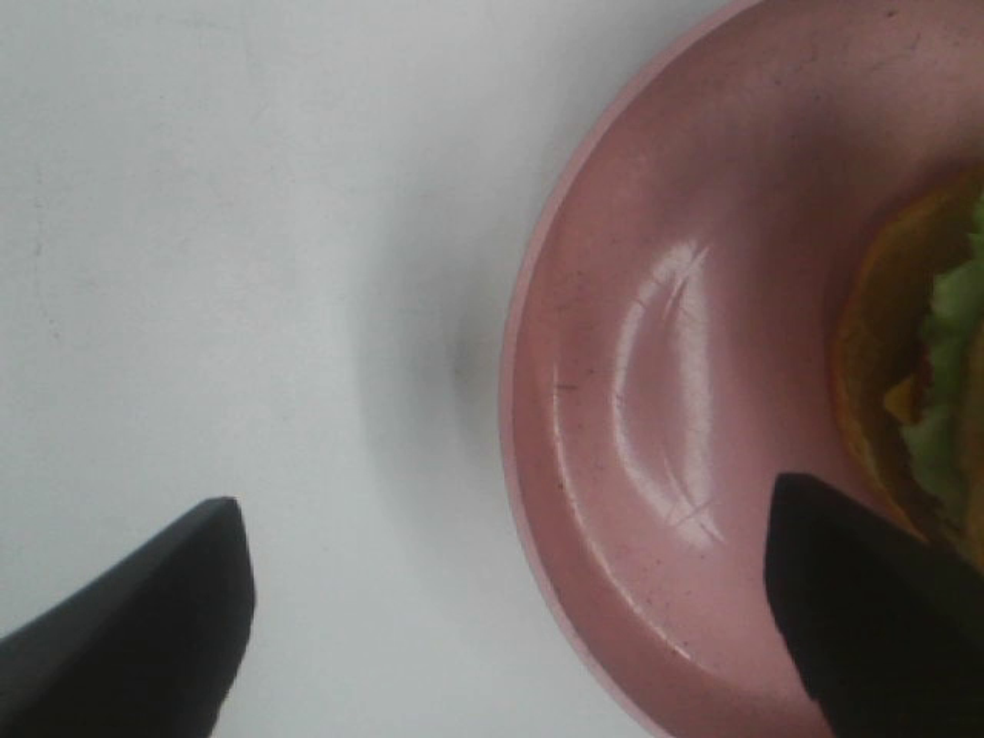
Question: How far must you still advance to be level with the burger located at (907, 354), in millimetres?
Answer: 72 millimetres.

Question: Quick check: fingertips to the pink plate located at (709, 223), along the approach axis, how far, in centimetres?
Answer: 9.4 centimetres.

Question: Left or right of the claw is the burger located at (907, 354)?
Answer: Right.

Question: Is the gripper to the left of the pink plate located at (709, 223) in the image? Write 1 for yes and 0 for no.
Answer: 1

